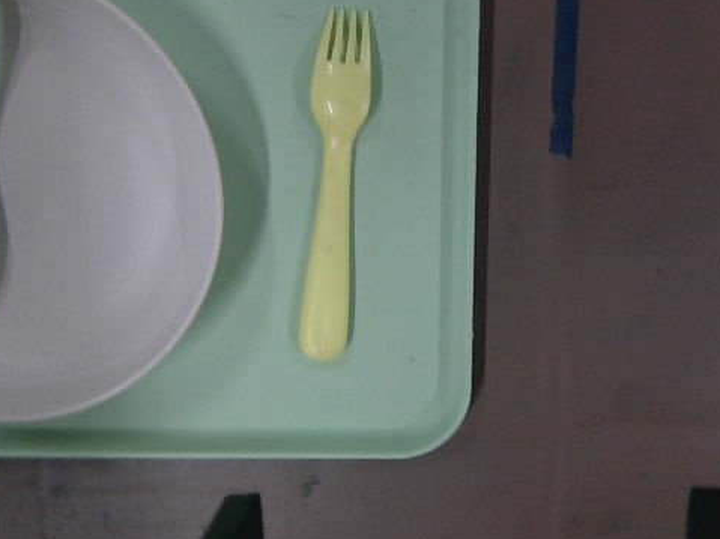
Operator: Lining up with the plate near [107, 167] — what's the left/right and up/down move for the gripper (centimetres)?
Robot: 15.3 cm left and 8.3 cm up
Operator: How far ahead along the tool axis is the plate near [107, 167] from the TCP (centimetres)?
Robot: 15.9 cm
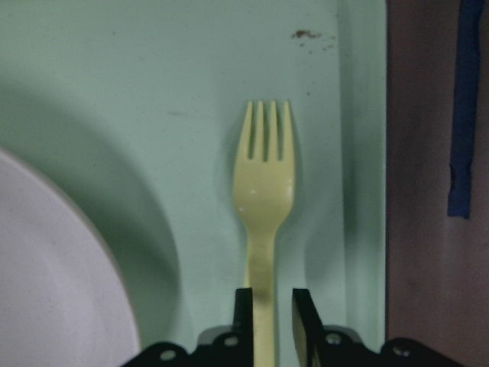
Operator: Lining up with the plate near [66, 313] — what's the left/right and up/down move for the gripper (centimetres)?
Robot: 9.8 cm left and 0.5 cm down
Operator: How far ahead along the tool axis is the plate near [66, 313] from the TCP (centimetres)?
Robot: 0.8 cm
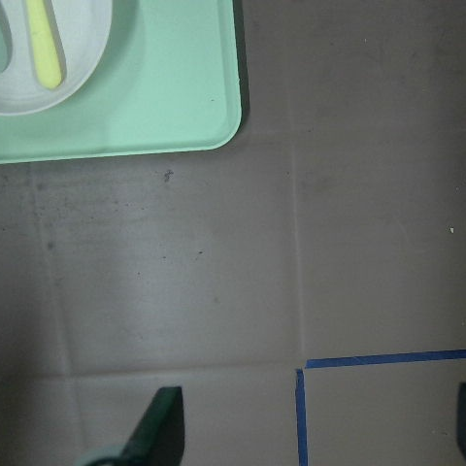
Operator: Lining up with the plate near [14, 91] — what's the left/right and up/down move for the gripper (centimetres)?
Robot: 26.4 cm left and 16.2 cm up
Operator: How far ahead along the tool axis is the plate near [14, 91] from the TCP (centimetres)?
Robot: 26.9 cm
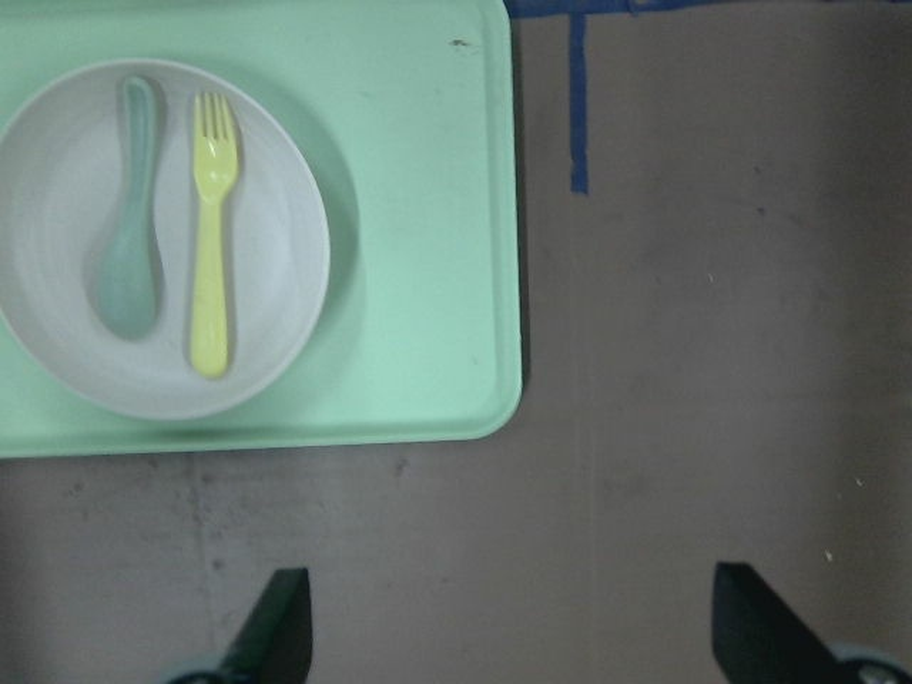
Operator: Lining up with the plate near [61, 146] — what's the left/right and up/down move for the gripper (centimetres)?
Robot: 24.2 cm left and 14.8 cm up
Operator: How far ahead along the tool axis is the plate from the TCP (centimetres)?
Robot: 23.1 cm
